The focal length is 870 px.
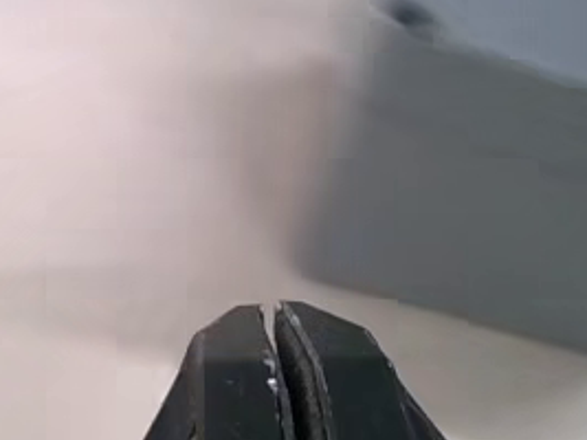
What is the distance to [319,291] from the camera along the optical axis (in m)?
0.171

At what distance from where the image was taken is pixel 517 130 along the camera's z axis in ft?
0.462

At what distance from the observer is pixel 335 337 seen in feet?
0.259

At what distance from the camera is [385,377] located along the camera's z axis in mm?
75

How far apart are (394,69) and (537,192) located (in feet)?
0.111

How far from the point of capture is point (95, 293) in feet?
0.513

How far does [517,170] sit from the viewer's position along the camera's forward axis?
5.76 inches

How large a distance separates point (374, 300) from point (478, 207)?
0.031 meters

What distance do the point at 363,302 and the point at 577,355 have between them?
43mm

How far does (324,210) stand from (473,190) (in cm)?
2.6

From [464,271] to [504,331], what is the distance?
0.019 metres

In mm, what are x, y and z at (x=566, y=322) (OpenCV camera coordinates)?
(51, 20, 171)

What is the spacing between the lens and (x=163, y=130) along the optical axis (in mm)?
189

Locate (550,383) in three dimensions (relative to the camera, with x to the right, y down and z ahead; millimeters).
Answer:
(48, 31, 170)

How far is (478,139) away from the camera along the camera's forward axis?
0.143m

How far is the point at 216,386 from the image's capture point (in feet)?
0.240

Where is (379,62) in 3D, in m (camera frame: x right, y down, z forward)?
(0.013, -0.024, 0.136)

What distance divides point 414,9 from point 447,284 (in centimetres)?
5.5
